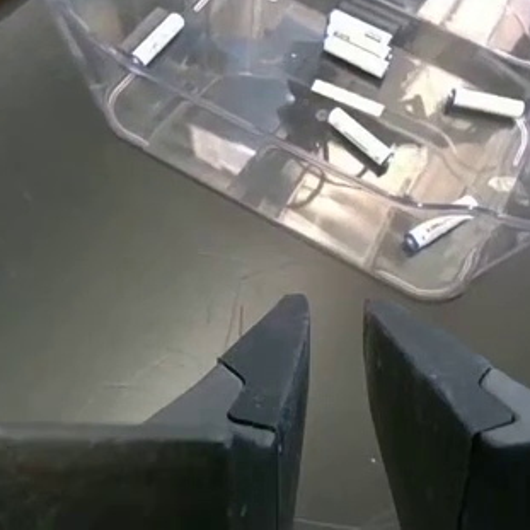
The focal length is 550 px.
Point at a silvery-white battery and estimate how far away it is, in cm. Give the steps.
Location: (365, 140)
Opposite edges: (329, 113), (389, 160)
Size in the image = sqrt((389 - 329)**2 + (160 - 113)**2) = 76 px
Real size ~ 4.5 cm
Distance = focal length * real size / size in the image = 550 * 4.5 / 76 = 32.6 cm
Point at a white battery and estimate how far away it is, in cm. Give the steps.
Location: (467, 97)
Opposite edges: (450, 95), (524, 109)
Size in the image = sqrt((524 - 450)**2 + (109 - 95)**2) = 75 px
Real size ~ 4.4 cm
Distance = focal length * real size / size in the image = 550 * 4.4 / 75 = 32.3 cm
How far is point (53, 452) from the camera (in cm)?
3.5
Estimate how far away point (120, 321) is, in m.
0.261
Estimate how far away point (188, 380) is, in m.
0.250
